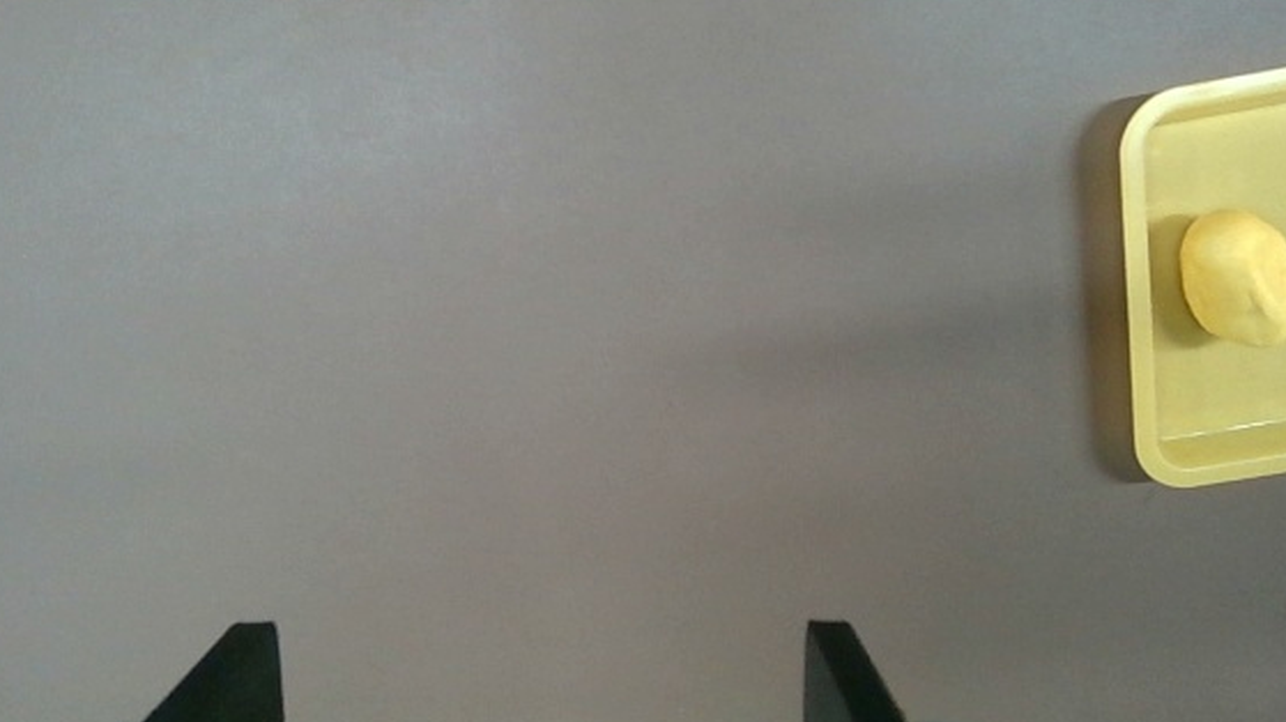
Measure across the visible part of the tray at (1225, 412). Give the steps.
Actual size ≈ 25.7 cm
Edges: (1225, 79), (1225, 479)
Size in pixels = 479 - 79 = 400 px
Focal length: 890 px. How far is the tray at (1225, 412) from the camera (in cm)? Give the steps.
Depth = focal length * actual size / size in pixels = 890 * 25.7 / 400 = 57.2 cm
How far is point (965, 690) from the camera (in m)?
0.651
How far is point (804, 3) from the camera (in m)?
0.559
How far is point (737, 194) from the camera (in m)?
0.586
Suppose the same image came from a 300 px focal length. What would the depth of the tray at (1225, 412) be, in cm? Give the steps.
Depth = focal length * actual size / size in pixels = 300 * 25.7 / 400 = 19.3 cm
